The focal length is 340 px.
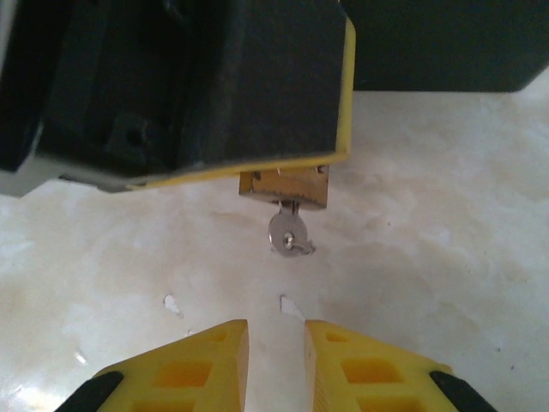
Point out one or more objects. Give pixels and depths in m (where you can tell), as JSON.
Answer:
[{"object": "key", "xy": [291, 233]}, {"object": "padlock", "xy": [282, 190], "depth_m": 0.100}]

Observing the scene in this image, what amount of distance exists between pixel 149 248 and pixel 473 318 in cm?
14.6

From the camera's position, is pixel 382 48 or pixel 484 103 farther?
pixel 484 103

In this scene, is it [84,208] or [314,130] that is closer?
[314,130]

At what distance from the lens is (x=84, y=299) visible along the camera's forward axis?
15.0 cm

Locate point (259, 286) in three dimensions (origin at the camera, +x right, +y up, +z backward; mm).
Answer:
(-7, -34, -150)

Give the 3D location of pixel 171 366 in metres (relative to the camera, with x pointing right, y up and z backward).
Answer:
(-0.022, -0.033, -0.070)

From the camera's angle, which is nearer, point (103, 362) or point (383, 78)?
point (103, 362)

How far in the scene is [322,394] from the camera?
0.214 feet

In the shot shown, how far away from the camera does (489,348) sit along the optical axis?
140mm

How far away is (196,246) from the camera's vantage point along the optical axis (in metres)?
0.155

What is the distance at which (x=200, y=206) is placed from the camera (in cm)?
16.1

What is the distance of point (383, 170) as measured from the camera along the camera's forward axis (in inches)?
6.42

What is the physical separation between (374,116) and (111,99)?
0.481 ft

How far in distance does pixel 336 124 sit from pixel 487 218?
4.77 inches

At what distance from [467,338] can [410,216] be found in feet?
0.185

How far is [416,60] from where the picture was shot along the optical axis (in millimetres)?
149

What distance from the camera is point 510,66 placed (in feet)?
0.494
